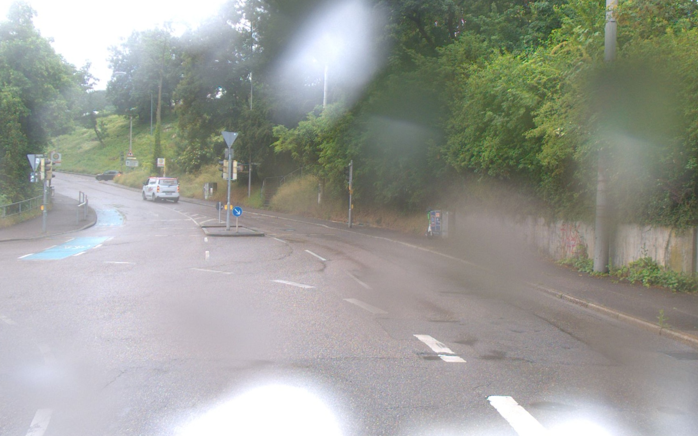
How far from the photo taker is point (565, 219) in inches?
698

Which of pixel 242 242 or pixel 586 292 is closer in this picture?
pixel 586 292

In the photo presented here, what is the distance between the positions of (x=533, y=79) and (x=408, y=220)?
14152mm

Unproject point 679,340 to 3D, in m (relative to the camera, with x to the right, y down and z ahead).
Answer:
(4.25, 1.51, 8.52)

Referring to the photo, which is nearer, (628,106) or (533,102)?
(628,106)

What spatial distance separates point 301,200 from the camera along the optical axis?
43976 mm

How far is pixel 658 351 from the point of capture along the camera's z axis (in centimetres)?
803

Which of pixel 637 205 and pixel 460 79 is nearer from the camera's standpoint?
pixel 637 205

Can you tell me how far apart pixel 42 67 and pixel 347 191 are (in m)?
17.9

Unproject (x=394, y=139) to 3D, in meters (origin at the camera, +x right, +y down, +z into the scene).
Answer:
(1.79, -2.91, 25.74)

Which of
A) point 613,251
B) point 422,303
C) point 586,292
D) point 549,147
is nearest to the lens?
point 422,303

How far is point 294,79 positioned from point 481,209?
34.7 meters

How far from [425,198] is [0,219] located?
1994 centimetres

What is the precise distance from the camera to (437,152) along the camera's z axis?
2407 centimetres

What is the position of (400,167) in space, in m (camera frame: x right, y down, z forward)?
(2.67, -2.48, 34.18)

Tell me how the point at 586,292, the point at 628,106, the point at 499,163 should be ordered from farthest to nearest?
1. the point at 499,163
2. the point at 628,106
3. the point at 586,292

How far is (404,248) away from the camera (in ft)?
74.9

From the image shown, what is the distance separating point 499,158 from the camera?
19.9 m

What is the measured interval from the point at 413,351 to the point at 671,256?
27.0 ft

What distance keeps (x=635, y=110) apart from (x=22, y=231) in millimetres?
26027

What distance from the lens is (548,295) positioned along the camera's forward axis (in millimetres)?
12359

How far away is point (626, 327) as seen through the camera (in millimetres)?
9310

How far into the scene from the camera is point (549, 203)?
19.1 meters
